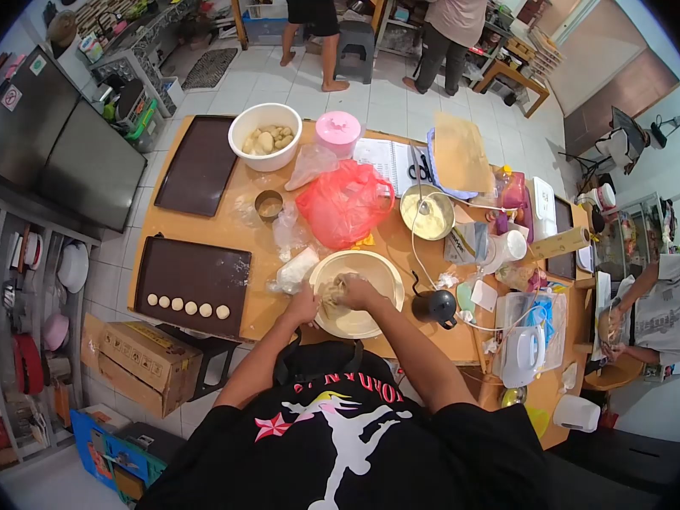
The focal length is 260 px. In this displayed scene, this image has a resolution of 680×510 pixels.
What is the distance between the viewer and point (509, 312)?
678 millimetres

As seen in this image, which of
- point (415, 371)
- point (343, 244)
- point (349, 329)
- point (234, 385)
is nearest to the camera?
point (234, 385)

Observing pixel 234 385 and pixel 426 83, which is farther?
pixel 426 83

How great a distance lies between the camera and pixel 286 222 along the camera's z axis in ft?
2.18

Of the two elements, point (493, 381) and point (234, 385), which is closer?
point (234, 385)

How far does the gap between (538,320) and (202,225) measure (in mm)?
1082

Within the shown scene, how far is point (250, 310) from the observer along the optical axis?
2.181ft

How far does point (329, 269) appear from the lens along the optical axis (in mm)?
709

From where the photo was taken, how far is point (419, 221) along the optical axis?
73.6cm

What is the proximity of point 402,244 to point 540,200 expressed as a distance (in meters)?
0.60

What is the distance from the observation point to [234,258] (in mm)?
695

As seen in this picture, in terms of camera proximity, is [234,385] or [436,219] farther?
[436,219]

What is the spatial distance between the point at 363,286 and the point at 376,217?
20.6 cm

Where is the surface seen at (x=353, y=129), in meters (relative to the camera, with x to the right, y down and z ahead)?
(0.037, -0.341, 0.653)

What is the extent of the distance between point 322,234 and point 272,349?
13.17 inches

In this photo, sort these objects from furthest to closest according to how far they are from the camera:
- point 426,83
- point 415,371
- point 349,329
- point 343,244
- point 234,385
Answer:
point 426,83, point 343,244, point 349,329, point 415,371, point 234,385

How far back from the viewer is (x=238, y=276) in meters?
0.68

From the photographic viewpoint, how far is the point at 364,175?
2.385 ft

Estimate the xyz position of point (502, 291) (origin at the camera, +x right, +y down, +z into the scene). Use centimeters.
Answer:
(54.9, 11.8, 75.7)

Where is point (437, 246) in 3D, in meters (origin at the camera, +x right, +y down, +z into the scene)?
(0.289, -0.028, 0.744)

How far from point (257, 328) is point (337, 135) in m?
0.56

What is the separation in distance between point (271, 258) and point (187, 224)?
29.6 centimetres

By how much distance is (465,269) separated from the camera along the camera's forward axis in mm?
774
